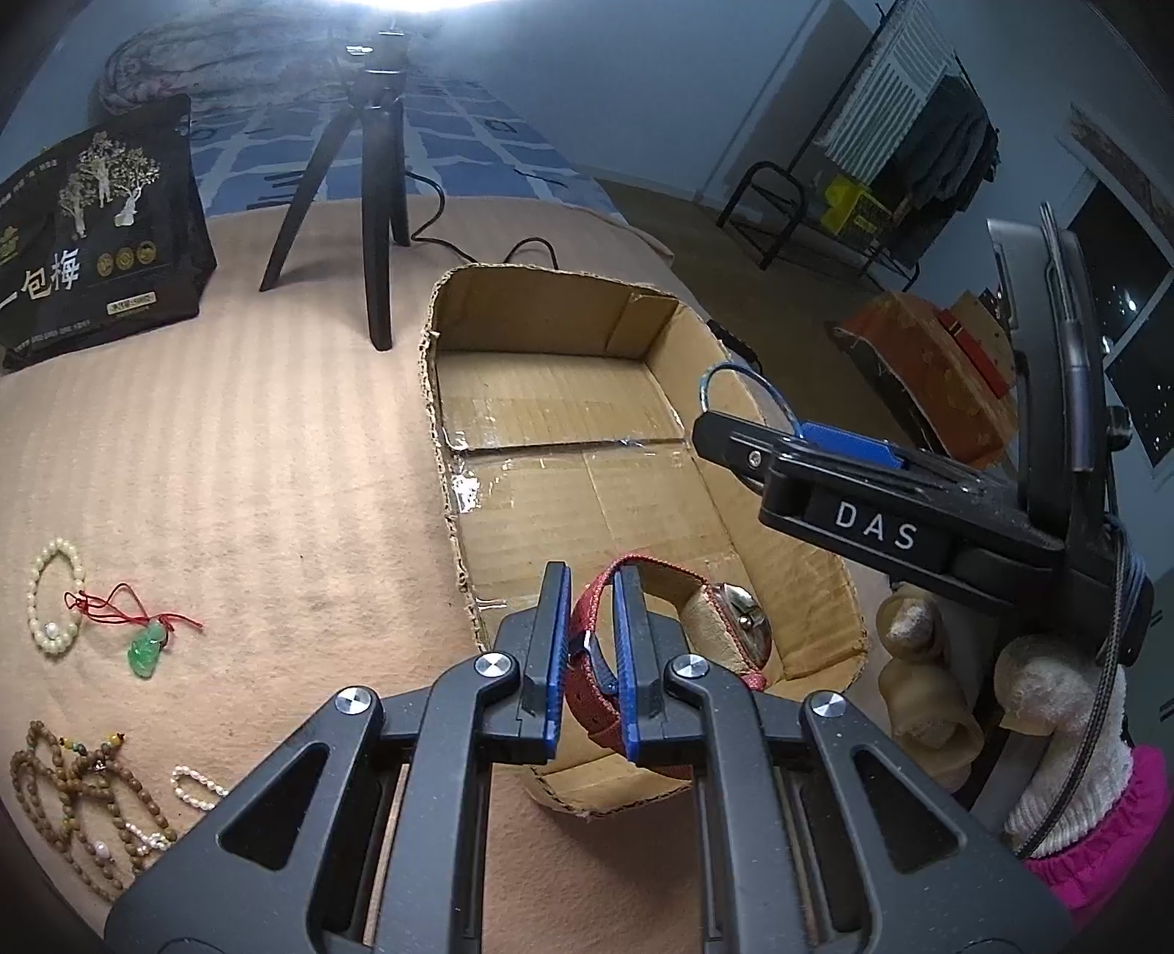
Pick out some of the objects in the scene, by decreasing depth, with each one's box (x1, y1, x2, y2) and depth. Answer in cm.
- clothes rack: [718, 3, 921, 291], 166.0 cm
- cardboard box: [422, 266, 867, 814], 27.1 cm
- black tripod: [260, 32, 411, 351], 17.6 cm

